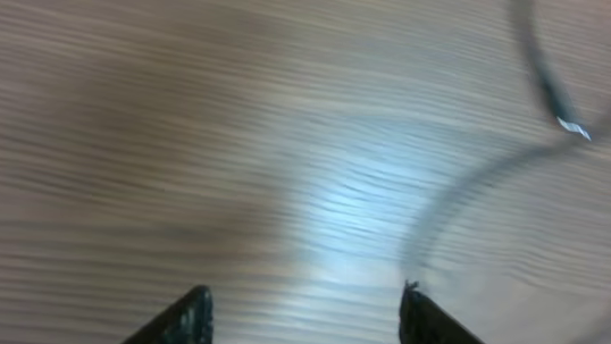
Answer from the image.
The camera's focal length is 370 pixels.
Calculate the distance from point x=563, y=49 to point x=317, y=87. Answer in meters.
Best guess: 0.161 meters.

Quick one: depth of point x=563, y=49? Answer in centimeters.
The camera is 23.0 centimeters from point x=563, y=49.

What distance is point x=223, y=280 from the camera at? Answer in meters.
It's about 0.207 meters away.

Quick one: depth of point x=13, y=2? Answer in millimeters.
It's roughly 198 millimeters from the lens.

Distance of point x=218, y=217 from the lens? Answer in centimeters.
20.7 centimeters or so.

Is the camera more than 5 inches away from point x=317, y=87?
yep

